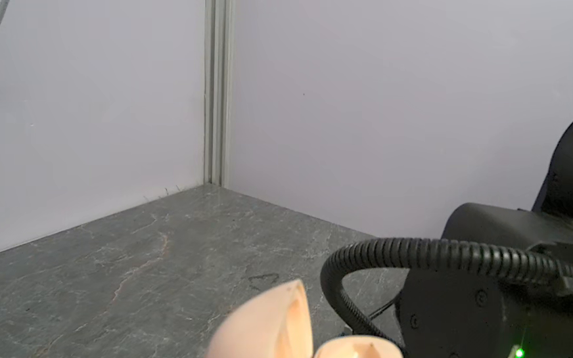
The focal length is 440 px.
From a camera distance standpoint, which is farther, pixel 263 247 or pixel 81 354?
pixel 263 247

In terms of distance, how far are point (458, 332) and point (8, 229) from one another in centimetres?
64.0

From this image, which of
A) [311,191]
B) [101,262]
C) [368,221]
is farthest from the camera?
[311,191]

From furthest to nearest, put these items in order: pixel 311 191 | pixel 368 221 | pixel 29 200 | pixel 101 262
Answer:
1. pixel 311 191
2. pixel 368 221
3. pixel 29 200
4. pixel 101 262

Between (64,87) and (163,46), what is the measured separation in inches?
7.48

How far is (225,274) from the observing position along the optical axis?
1.928 feet

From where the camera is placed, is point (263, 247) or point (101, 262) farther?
point (263, 247)

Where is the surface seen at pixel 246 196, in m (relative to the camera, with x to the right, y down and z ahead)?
(-0.069, 0.034, 0.870)

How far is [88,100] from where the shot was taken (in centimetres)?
71.0

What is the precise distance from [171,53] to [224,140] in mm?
190

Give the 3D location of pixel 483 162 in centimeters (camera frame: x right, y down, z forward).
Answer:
(32.2, -2.4, 68.2)

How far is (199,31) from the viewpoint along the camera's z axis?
0.87 m

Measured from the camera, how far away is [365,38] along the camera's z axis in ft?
2.46

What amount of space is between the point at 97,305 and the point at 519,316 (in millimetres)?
468

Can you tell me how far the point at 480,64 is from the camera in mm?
661

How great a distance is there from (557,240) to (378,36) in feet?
2.08

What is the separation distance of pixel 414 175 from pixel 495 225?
1.977 ft

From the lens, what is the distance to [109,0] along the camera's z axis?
709 mm

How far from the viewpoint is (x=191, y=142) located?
0.91 m

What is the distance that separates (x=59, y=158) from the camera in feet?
2.25

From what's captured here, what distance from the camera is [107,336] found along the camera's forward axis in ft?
1.51

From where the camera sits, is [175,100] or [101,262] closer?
[101,262]

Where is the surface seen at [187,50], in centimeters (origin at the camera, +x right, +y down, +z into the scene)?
(-17.0, -21.2, 85.8)
